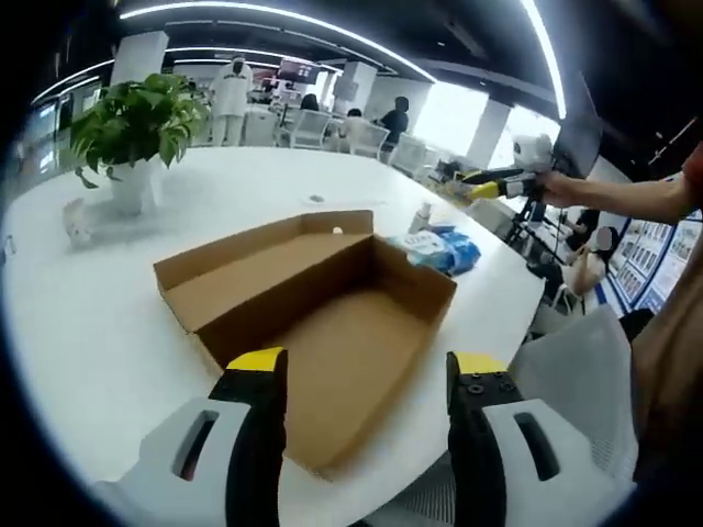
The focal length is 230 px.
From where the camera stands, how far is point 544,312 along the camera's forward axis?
1334 millimetres

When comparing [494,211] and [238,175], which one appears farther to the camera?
[494,211]

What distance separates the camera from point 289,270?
26.3 centimetres

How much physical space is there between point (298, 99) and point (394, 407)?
3.770m

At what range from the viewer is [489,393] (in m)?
0.066

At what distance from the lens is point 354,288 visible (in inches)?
14.90

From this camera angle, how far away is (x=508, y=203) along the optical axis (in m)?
2.064

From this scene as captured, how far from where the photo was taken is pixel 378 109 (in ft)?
19.314

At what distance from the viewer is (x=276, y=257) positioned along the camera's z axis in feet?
1.036

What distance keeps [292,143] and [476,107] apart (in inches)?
173.38

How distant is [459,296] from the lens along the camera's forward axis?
0.451 metres

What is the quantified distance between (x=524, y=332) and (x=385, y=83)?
729.0 centimetres

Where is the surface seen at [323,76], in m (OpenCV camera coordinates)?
(-1.041, -4.888, 4.956)

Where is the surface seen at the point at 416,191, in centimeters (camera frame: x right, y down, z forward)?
(25.3, -28.7, 101.6)

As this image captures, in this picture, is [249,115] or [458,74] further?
[458,74]

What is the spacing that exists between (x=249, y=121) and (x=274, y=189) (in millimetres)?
2706

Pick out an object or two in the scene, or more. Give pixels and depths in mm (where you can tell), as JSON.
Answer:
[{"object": "blue tissue pack", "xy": [445, 247], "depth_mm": 474}, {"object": "white bench", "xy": [99, 317]}, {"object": "small bottle", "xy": [424, 212], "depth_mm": 515}, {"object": "potted plant", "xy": [137, 127]}]

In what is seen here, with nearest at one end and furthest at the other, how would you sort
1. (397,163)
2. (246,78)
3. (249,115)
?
1. (246,78)
2. (249,115)
3. (397,163)
